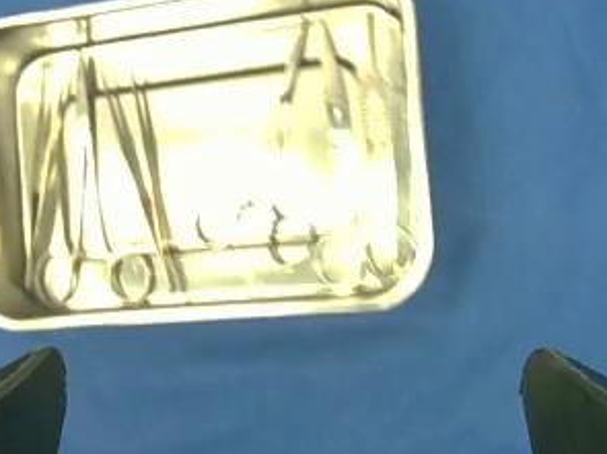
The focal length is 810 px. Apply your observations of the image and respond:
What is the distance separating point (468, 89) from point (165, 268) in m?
0.183

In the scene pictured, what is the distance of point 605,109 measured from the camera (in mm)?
386

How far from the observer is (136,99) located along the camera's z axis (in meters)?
0.447

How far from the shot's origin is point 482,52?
1.317 feet

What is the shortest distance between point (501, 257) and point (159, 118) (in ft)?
0.642

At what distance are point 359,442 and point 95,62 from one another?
252 mm

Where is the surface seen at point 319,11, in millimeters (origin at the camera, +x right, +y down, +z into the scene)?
(8, -111, 422)

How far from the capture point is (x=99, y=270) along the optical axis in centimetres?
44.9

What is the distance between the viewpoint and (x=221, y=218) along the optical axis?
1.417 ft

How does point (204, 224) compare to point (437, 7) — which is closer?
point (437, 7)

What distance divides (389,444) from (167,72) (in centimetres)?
22.9

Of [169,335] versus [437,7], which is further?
[169,335]

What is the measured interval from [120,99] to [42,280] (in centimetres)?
11.1

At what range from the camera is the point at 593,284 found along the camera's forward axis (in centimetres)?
38.4

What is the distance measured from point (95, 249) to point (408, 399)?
0.623ft

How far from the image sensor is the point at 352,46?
41.7 cm

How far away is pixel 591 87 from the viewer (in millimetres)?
388

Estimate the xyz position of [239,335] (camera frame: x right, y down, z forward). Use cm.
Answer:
(-3.4, 5.8, 42.6)

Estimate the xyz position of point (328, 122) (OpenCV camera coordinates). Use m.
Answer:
(0.012, -0.053, 0.419)

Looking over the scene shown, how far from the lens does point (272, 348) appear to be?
0.421 metres

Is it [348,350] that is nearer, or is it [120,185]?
[348,350]
